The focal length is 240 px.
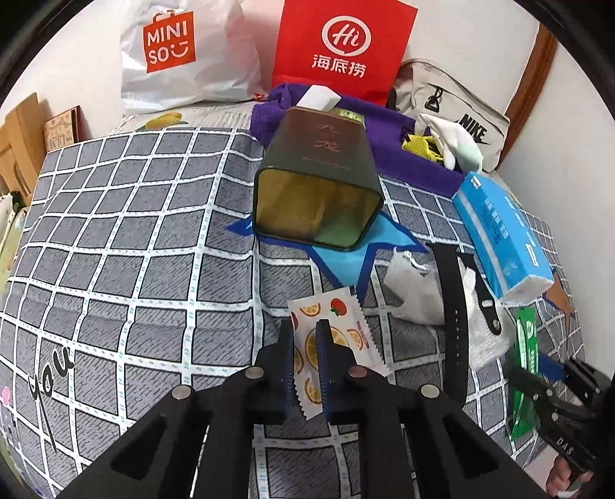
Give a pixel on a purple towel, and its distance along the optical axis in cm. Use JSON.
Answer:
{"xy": [388, 119], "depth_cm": 36.1}

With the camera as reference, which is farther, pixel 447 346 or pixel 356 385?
pixel 447 346

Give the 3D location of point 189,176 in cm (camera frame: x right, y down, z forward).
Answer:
(-10.5, -8.4, 18.9)

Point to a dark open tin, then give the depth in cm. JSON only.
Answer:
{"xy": [319, 184], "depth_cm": 13.2}

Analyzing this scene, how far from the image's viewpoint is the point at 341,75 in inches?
12.55

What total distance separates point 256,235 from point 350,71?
14.88 inches

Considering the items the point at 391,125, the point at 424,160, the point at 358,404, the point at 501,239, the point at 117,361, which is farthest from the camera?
the point at 391,125

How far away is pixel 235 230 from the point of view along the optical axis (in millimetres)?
167

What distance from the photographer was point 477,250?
0.219 m

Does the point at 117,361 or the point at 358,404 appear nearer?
the point at 358,404

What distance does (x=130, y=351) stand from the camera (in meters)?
0.103

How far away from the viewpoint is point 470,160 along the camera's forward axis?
0.248m

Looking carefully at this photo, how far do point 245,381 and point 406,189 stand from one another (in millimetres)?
264

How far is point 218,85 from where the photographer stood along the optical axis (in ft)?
0.885

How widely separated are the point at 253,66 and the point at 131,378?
44.7 centimetres

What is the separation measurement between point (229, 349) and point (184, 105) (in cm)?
39.2

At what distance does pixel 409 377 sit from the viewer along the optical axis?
0.130 metres

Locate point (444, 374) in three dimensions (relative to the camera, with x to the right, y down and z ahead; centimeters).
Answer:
(10.0, 7.7, 13.4)

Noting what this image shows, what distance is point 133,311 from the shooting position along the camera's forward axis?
0.119 m

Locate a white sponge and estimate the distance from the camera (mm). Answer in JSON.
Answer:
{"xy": [317, 98], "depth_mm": 226}
